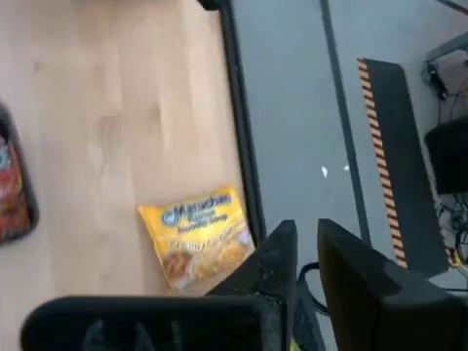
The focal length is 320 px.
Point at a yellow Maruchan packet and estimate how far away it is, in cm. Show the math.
Location: (198, 229)
Edges: (155, 250), (243, 216)
Span in pixels = sqrt((243 - 155)^2 + (250 - 216)^2) = 94 px
True span: about 12.4 cm
Depth = focal length * true span / span in pixels = 320 * 12.4 / 94 = 42.2 cm
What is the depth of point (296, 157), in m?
1.62
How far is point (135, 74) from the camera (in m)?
0.43
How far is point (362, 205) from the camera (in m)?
1.82
